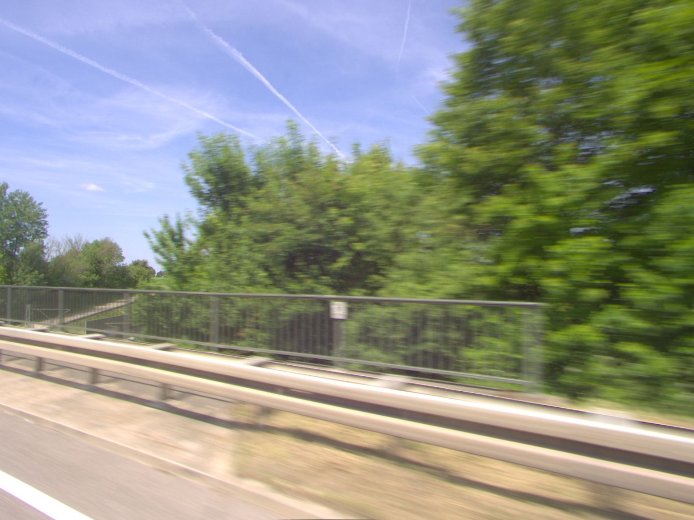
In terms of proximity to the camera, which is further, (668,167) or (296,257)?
(296,257)

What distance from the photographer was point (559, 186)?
6172 millimetres

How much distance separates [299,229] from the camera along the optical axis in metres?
9.10

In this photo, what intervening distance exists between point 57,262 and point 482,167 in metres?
75.0

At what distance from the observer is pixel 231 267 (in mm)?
10300

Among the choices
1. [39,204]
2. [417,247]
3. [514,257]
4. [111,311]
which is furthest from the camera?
[39,204]

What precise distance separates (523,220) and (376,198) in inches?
120

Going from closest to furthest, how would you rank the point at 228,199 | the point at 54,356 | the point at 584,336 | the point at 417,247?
1. the point at 54,356
2. the point at 584,336
3. the point at 417,247
4. the point at 228,199

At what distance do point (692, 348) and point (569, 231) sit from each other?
6.34 feet

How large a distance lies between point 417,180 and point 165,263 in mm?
6942

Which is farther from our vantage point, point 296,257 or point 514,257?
point 296,257

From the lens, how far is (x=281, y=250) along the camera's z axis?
28.7 ft

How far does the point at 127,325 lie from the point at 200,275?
3266 mm

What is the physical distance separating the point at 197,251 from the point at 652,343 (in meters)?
11.1

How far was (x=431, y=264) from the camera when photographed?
751cm

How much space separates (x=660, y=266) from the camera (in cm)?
552

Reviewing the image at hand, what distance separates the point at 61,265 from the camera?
6901cm

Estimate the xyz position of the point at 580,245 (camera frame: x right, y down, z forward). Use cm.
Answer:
(294, -17, 554)

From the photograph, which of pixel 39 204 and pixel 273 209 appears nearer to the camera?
pixel 273 209

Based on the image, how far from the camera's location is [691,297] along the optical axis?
4921 mm

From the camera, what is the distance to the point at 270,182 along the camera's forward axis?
970cm

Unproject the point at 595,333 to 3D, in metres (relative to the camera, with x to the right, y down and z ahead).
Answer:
(3.00, 0.86, 5.31)

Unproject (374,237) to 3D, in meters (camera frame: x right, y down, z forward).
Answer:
(0.52, -0.42, 8.38)
